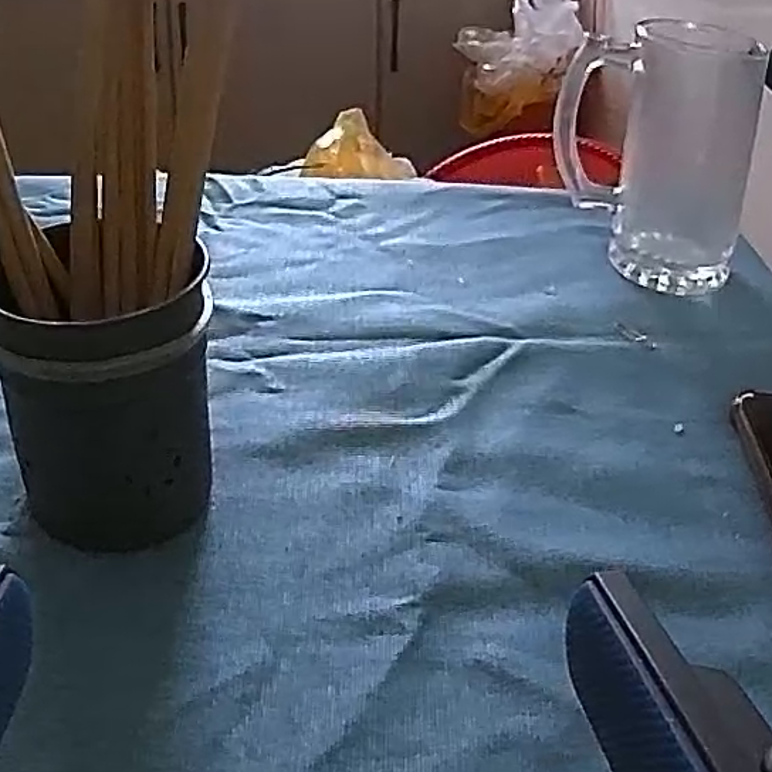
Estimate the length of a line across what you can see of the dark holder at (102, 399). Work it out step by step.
True span ~ 7.2 cm
Opposite edges: (5, 408), (208, 394)
Span in pixels = sqrt((208 - 5)**2 + (408 - 394)**2) = 203 px
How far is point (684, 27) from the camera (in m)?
0.468
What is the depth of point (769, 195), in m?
0.710
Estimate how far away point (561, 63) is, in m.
1.211
